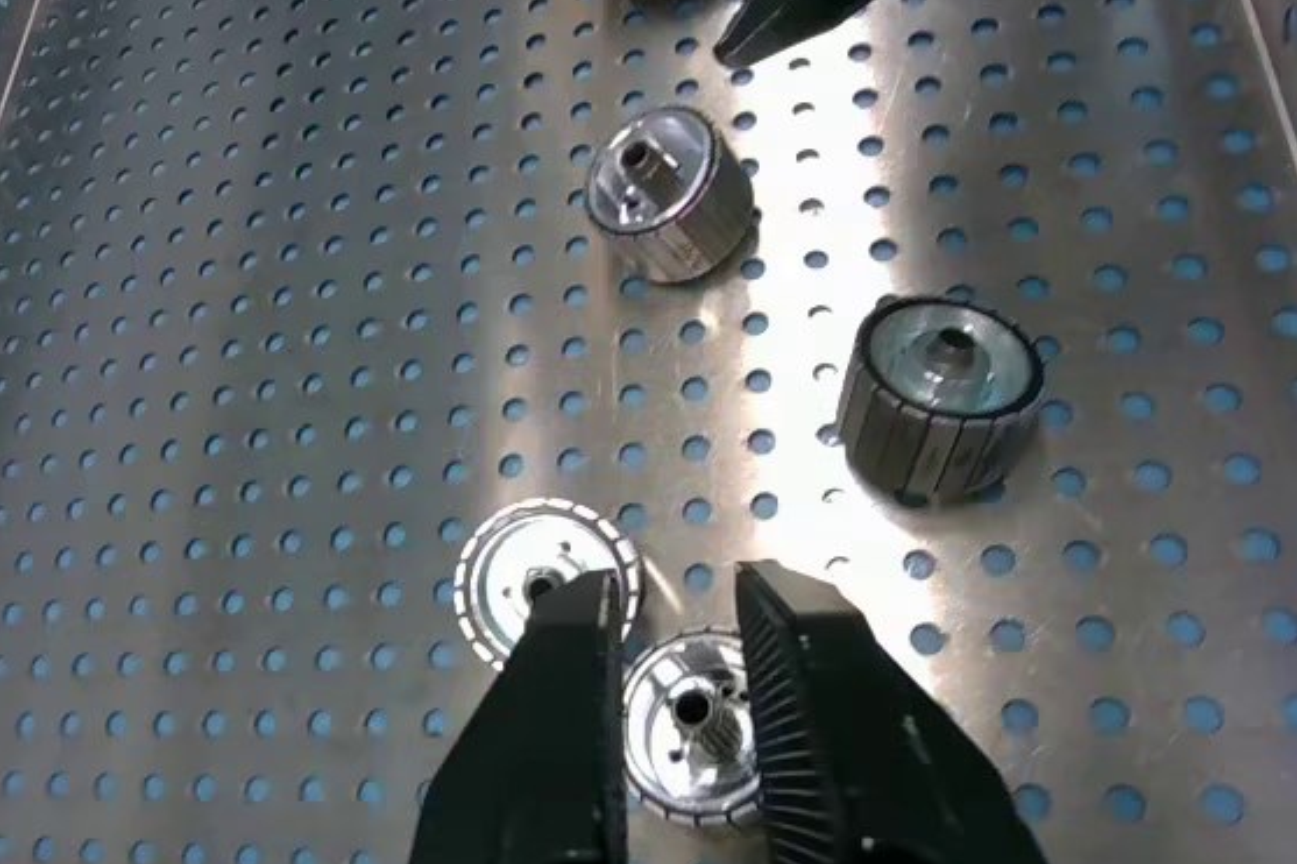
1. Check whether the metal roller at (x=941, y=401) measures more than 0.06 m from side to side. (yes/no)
no
